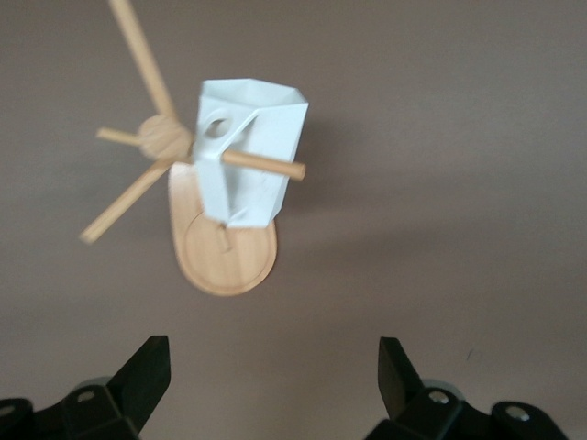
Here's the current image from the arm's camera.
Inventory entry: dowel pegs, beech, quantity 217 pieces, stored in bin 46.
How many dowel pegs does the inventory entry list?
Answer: The entry lists 217 pieces.
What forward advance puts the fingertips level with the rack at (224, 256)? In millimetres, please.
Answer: Still 330 mm.
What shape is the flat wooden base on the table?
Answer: A rounded oval
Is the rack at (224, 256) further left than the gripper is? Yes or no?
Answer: yes
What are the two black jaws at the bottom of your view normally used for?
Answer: They are normally used for gripping and holding objects.
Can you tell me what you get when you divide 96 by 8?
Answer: Dividing 96 by 8 gives 12.
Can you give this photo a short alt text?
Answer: A pale, faceted cup hangs from a wooden stand with pegs on a plain grey-brown surface, with two black gripper jaws below.
